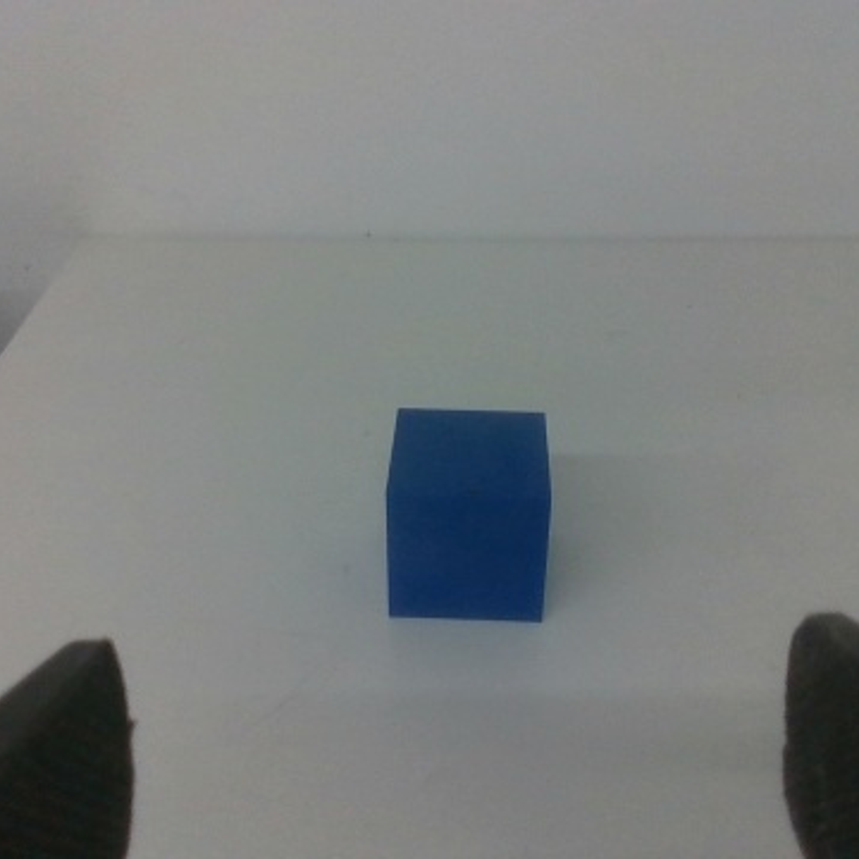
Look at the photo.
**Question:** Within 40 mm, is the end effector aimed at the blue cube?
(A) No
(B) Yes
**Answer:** A

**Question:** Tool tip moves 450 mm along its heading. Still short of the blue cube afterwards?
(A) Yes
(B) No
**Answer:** B

